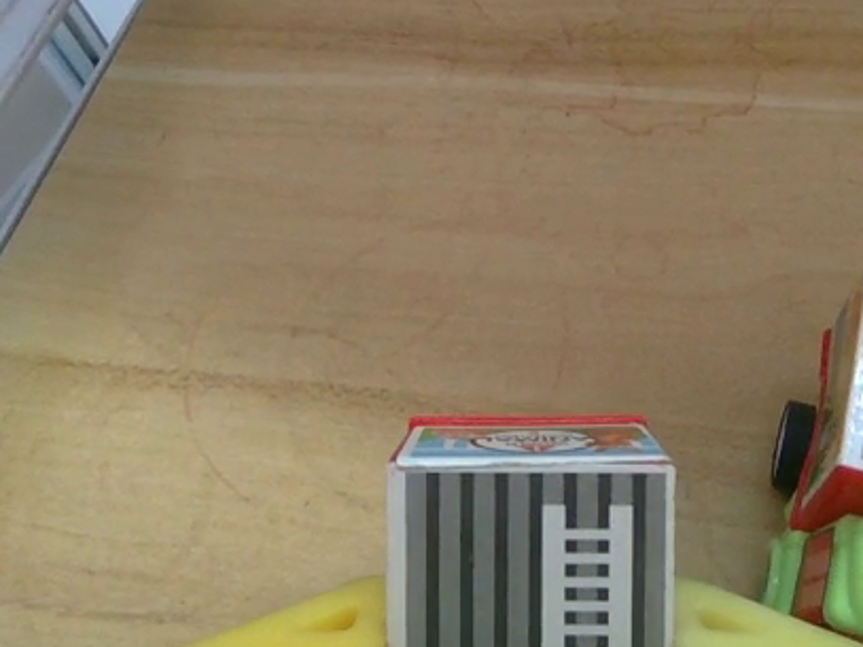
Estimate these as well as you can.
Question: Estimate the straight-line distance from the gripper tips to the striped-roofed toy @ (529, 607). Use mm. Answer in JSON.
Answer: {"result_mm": 19}

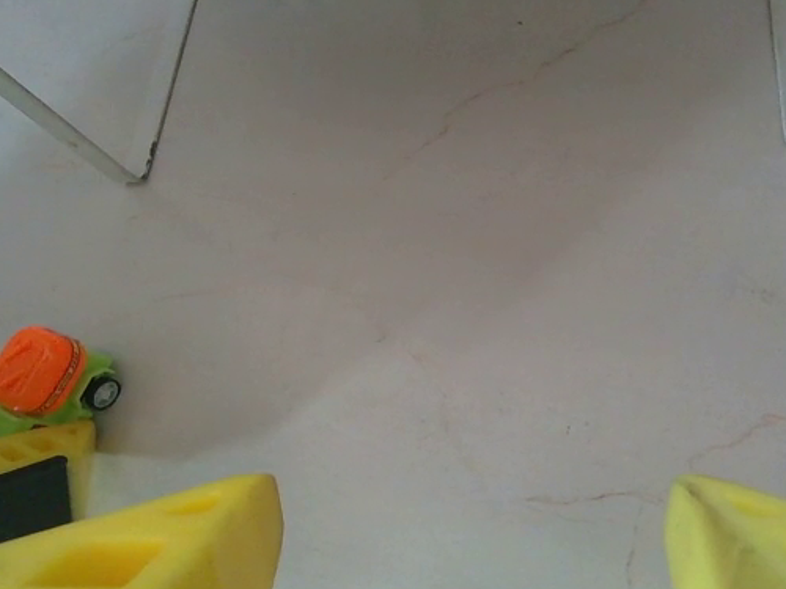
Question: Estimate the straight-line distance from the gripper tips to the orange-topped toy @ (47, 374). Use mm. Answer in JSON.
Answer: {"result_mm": 191}

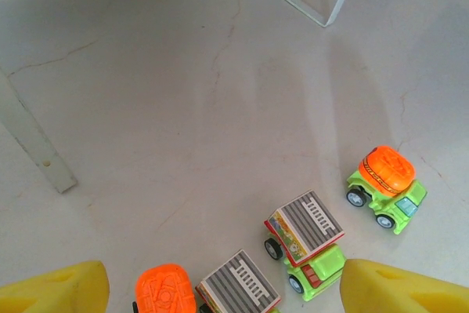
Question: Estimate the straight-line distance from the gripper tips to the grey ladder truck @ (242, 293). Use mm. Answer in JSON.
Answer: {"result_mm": 52}

